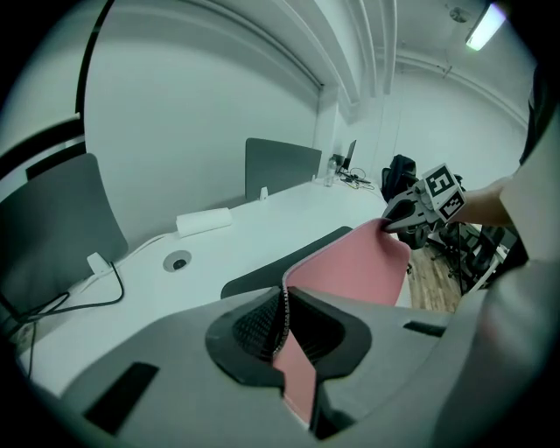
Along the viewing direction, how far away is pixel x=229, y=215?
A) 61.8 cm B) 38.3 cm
B) 38.3 cm
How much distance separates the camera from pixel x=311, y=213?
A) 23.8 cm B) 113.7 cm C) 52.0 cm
C) 52.0 cm
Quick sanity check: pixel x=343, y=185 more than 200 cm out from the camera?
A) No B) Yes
A) No
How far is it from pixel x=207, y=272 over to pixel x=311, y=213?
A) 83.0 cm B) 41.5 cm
B) 41.5 cm
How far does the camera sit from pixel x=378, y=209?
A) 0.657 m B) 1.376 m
A) 0.657 m
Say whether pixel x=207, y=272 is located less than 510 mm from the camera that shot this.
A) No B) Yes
B) Yes
